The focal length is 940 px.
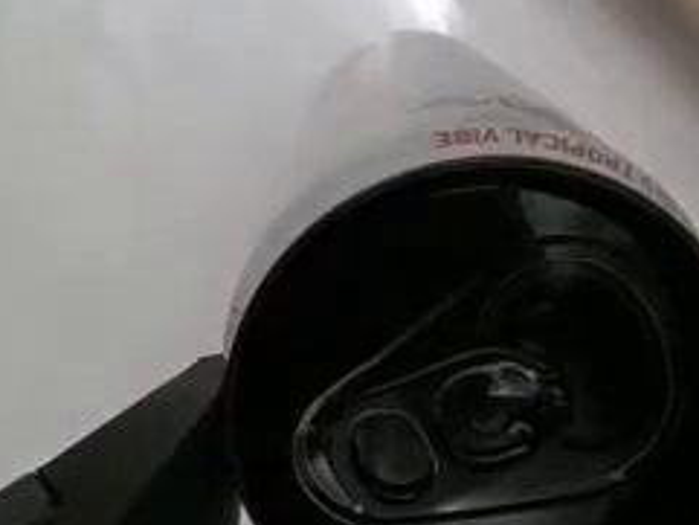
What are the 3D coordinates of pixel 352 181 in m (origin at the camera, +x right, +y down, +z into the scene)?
(0.000, -0.008, 0.096)

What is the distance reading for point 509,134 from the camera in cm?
9.7

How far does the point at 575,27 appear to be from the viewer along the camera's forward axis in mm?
314

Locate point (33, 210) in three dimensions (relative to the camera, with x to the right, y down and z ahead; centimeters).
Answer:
(-10.4, -1.8, 31.7)

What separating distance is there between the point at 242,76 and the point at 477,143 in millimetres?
231

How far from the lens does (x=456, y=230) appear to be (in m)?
0.094

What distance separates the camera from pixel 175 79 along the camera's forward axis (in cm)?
31.5

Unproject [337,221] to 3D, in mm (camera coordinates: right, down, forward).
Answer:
(-1, -4, 93)

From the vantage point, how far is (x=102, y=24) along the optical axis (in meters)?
0.314

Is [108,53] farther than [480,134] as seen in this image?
Yes

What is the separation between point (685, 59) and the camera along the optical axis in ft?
1.034

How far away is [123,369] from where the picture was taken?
1.048 feet

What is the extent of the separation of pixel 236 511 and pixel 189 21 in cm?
24.3

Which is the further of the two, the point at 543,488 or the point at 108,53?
the point at 108,53

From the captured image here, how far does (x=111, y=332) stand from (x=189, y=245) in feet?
0.128

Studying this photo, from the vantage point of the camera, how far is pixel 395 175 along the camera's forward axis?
92 mm

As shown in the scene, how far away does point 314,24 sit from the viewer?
31.4 centimetres

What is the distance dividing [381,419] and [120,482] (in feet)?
0.098

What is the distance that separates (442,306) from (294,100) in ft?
0.755

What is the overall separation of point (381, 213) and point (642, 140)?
0.809 ft

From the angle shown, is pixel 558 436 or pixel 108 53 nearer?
pixel 558 436
